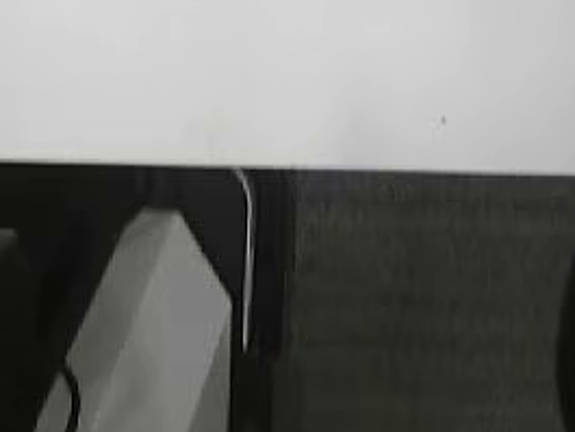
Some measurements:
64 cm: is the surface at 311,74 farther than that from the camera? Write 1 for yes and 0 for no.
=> 0
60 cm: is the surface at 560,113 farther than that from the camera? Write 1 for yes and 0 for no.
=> 0
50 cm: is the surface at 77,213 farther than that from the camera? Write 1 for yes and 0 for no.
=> 0
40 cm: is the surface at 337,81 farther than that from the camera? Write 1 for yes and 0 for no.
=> 0
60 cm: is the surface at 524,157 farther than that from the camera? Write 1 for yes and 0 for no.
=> 0
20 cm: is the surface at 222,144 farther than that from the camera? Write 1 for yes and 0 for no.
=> 1
